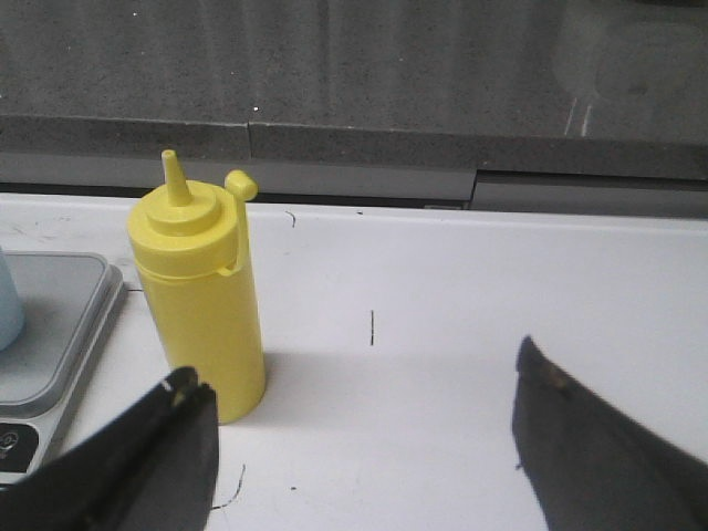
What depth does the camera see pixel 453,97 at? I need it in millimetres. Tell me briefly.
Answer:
Looking through the camera, pixel 453,97 is about 554mm away.
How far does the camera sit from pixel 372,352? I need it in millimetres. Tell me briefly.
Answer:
The estimated depth of pixel 372,352 from the camera is 430mm.
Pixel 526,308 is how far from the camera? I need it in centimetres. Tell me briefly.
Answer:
The depth of pixel 526,308 is 47cm.
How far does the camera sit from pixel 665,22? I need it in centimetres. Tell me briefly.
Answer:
Seen from the camera, pixel 665,22 lies at a depth of 74cm.
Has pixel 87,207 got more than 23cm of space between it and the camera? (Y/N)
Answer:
Y
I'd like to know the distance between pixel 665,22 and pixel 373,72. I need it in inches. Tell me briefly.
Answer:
Pixel 665,22 and pixel 373,72 are 17in apart.
